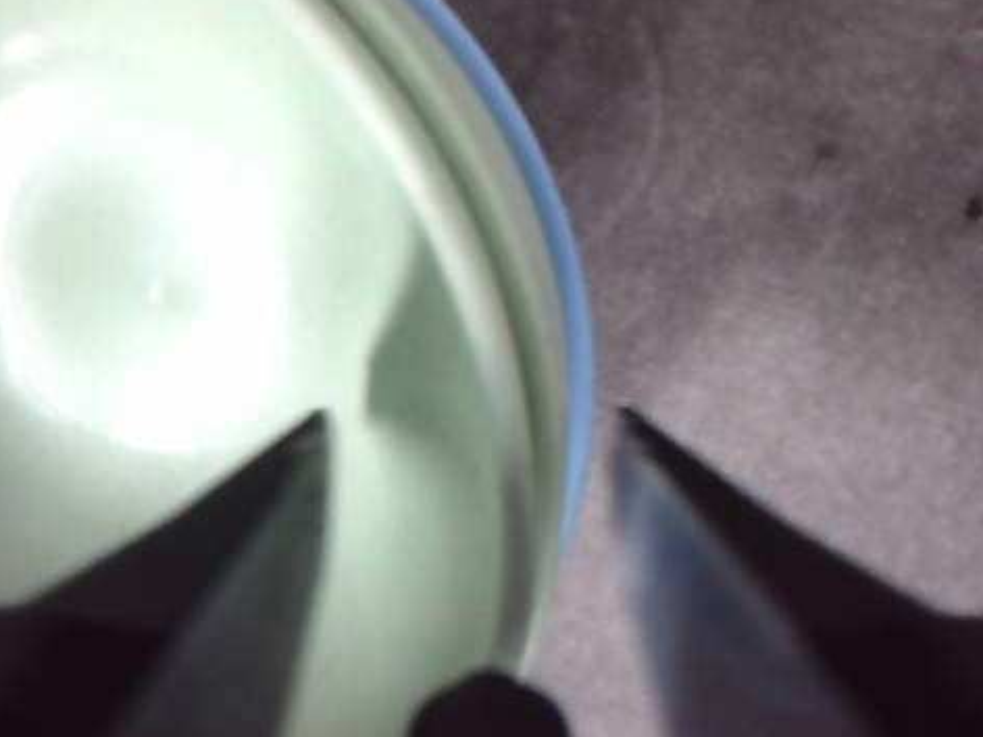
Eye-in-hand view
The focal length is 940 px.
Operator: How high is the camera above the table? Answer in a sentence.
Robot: It's 161 mm up.
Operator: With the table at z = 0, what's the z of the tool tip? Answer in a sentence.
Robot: The drop is 41 mm.
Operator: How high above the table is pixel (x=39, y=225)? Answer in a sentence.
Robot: Its height is 36 mm.
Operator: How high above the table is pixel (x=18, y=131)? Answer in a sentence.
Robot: It's 38 mm up.
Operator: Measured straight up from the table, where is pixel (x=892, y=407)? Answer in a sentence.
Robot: It's 0 mm up.
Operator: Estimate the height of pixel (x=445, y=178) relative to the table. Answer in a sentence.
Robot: Its height is 83 mm.
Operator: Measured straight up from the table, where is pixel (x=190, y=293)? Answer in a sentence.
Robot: It's 34 mm up.
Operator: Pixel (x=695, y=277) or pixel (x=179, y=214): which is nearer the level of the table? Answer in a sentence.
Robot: Pixel (x=695, y=277) is lower.
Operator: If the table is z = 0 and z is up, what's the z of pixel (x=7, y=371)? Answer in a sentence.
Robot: Its height is 38 mm.
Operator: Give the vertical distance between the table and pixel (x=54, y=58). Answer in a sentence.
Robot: Its height is 40 mm.
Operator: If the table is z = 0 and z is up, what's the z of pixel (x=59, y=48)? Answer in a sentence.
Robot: It's 40 mm up.
